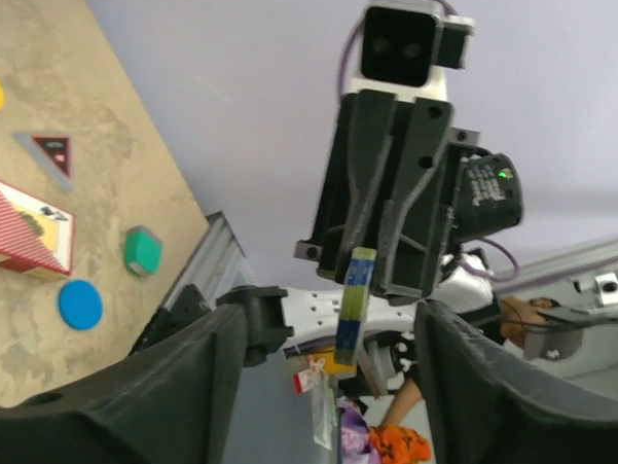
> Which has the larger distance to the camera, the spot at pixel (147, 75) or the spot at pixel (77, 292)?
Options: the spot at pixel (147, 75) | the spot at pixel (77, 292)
the spot at pixel (147, 75)
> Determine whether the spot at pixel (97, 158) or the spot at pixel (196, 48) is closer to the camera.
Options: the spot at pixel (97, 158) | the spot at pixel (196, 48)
the spot at pixel (97, 158)
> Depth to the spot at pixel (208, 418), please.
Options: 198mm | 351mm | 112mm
112mm
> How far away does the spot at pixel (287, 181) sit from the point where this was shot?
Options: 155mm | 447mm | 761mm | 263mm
761mm
